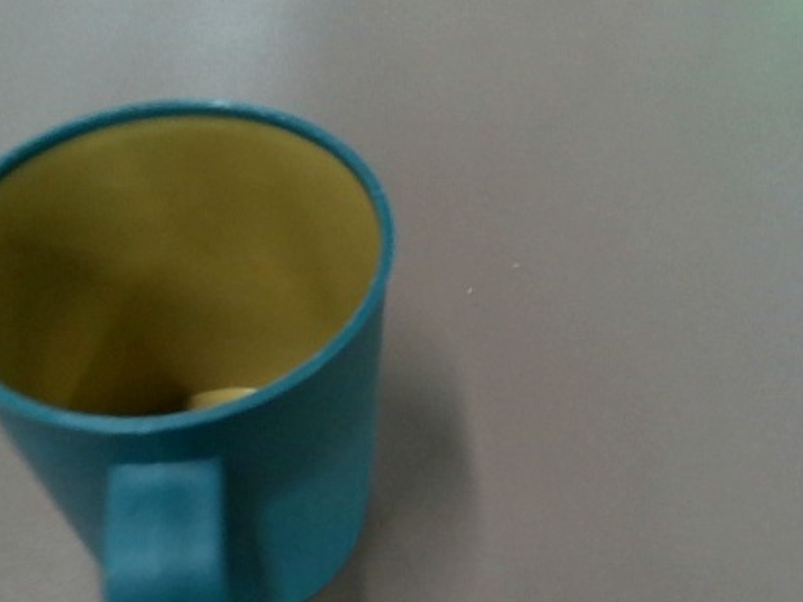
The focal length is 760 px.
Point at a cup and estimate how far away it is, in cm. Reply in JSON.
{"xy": [182, 371], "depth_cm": 20.7}
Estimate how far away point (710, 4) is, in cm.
37.3
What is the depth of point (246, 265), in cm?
18.0
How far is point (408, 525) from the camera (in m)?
0.20
